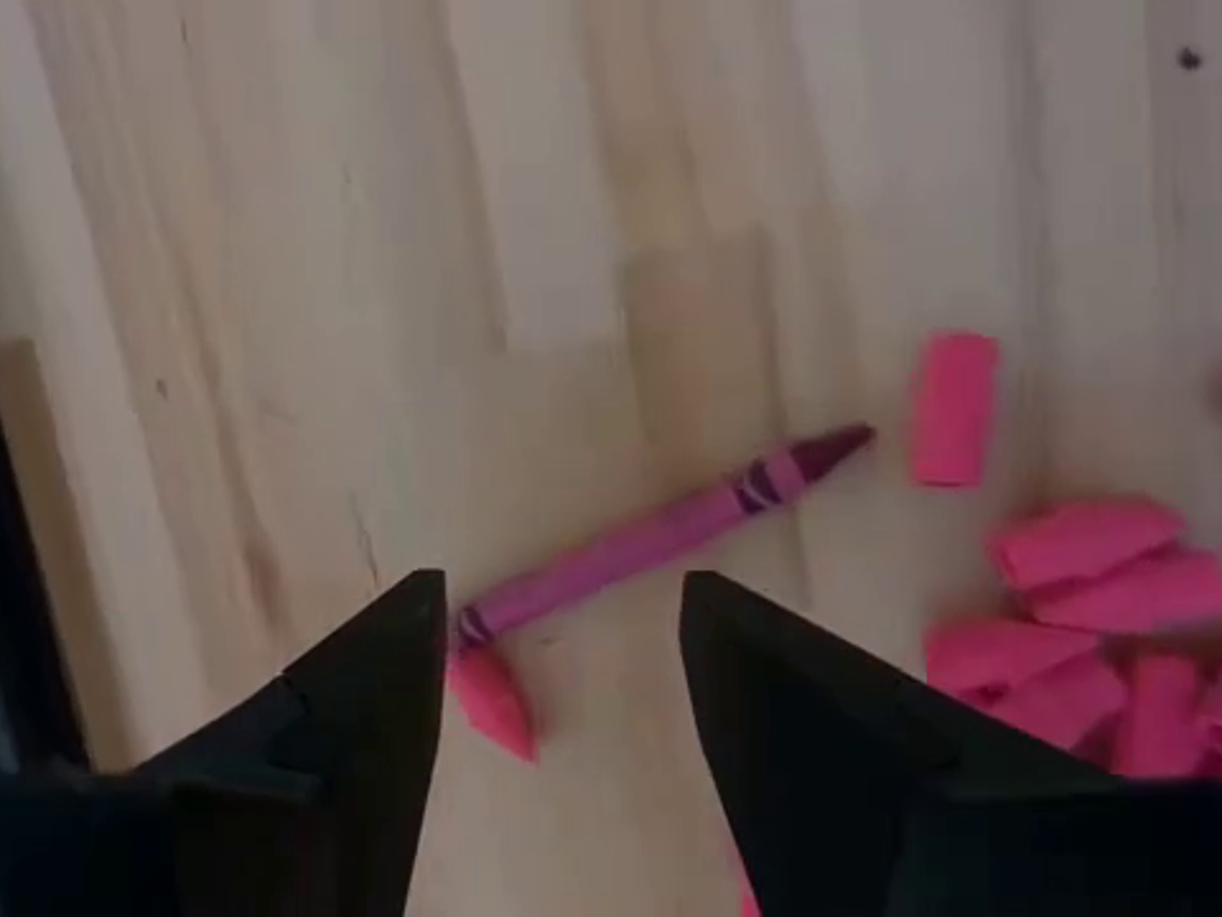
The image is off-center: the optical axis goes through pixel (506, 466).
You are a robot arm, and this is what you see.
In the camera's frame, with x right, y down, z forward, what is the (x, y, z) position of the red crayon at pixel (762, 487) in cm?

4.5, 0.4, 14.3

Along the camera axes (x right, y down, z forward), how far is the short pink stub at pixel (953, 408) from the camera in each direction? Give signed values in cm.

7.1, -0.9, 13.0

